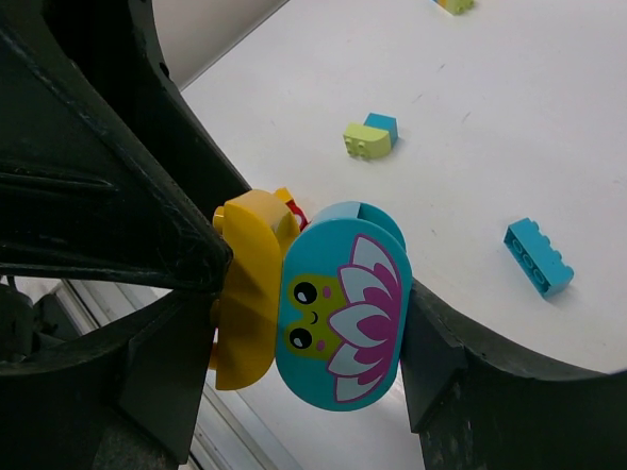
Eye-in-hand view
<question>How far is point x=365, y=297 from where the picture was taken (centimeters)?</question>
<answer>12.1 cm</answer>
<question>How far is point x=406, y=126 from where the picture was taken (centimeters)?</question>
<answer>48.2 cm</answer>
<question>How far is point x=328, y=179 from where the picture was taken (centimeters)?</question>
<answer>47.4 cm</answer>
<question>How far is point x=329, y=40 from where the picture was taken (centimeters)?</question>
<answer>58.8 cm</answer>
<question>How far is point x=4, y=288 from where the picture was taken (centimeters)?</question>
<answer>35.0 cm</answer>
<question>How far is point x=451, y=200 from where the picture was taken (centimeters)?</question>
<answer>42.3 cm</answer>
